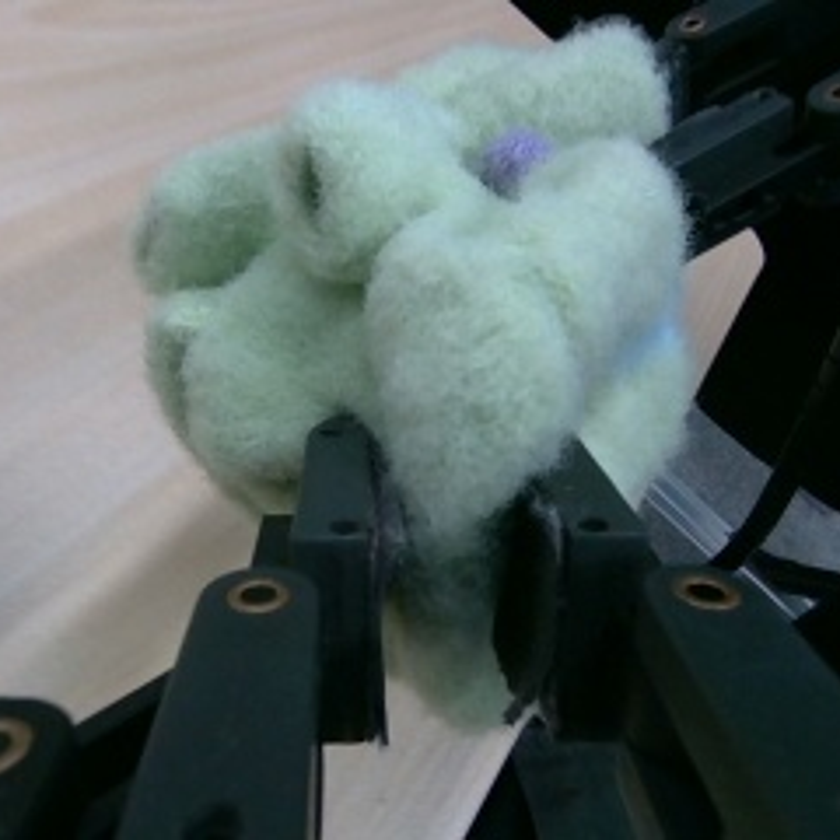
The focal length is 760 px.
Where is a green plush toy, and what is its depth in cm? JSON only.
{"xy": [407, 253], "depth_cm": 8.3}
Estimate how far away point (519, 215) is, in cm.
8.7
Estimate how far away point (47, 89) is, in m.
0.235
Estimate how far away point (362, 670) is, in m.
0.077
